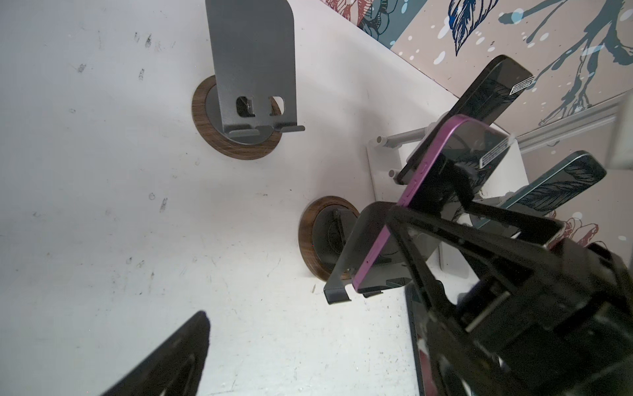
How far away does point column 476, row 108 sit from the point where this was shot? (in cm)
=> around 22.2 cm
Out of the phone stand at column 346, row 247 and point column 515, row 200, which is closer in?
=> the phone stand at column 346, row 247
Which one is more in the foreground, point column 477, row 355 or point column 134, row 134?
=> point column 477, row 355
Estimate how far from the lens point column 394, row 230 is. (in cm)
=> around 15.2 cm
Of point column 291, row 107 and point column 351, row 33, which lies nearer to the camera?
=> point column 291, row 107
